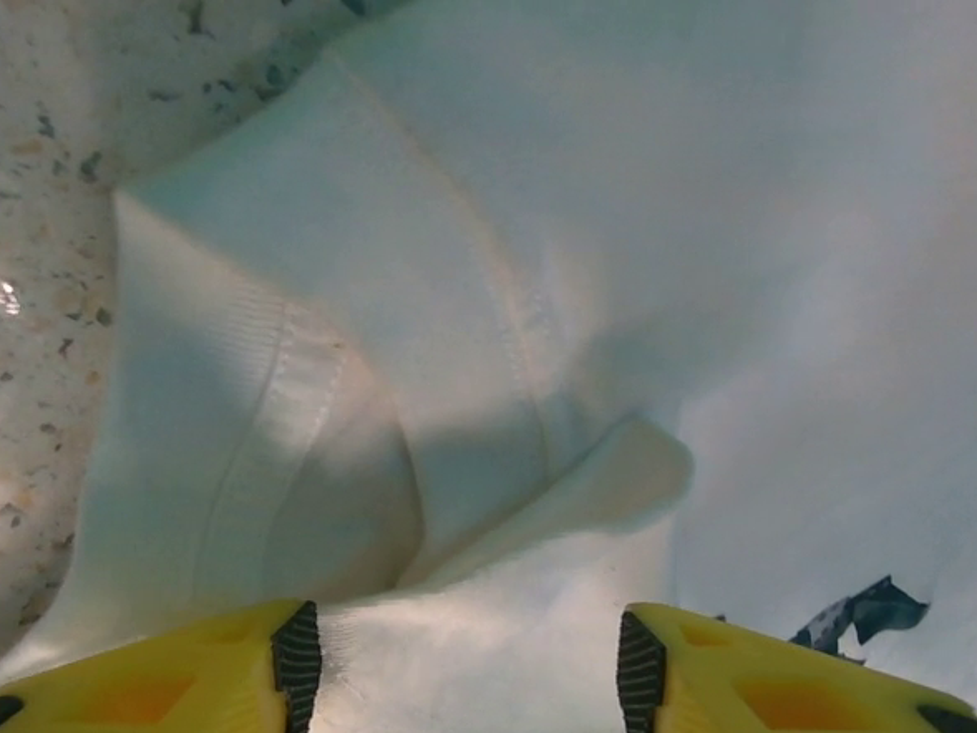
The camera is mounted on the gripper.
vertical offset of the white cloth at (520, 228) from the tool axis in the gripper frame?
Up 53 millimetres
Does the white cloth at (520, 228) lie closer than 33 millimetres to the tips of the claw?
No
